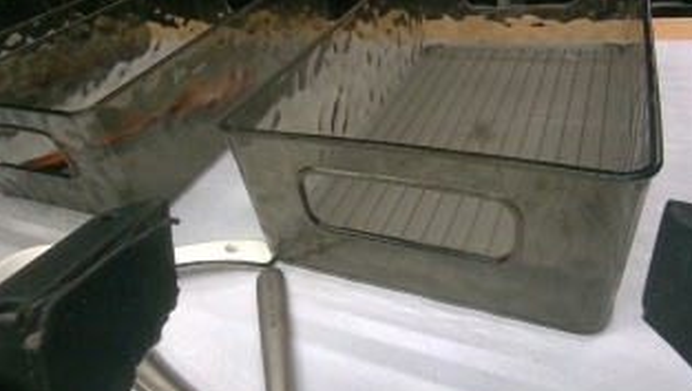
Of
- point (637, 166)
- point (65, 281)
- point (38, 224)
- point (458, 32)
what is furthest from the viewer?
point (458, 32)

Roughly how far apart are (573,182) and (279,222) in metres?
0.123

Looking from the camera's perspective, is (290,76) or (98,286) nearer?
(98,286)

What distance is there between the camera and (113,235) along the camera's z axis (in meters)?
0.076

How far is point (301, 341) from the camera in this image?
0.199m

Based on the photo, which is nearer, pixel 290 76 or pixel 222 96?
pixel 290 76

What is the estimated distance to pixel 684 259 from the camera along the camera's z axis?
0.070 metres

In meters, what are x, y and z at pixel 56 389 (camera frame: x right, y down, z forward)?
(-0.037, 0.025, 0.063)

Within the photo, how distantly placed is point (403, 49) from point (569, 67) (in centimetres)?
11.8

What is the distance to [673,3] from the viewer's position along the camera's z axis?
5.731 feet

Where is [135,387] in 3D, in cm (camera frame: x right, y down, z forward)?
(-8.4, 7.7, 19.4)

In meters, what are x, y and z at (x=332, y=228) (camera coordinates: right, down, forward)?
(-0.005, 0.014, 0.201)

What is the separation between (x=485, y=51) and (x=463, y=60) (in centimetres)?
2.1

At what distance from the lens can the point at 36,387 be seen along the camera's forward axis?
6.1cm

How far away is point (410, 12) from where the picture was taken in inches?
14.21

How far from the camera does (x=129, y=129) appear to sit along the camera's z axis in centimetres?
25.7

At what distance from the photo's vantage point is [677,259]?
0.233 feet

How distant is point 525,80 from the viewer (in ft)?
1.073

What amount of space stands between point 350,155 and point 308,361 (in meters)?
0.084

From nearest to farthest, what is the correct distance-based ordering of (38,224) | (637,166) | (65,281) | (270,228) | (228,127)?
(65,281)
(637,166)
(228,127)
(270,228)
(38,224)

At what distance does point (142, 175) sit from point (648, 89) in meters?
0.246

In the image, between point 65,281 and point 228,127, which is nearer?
point 65,281

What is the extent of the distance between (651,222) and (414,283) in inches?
4.49
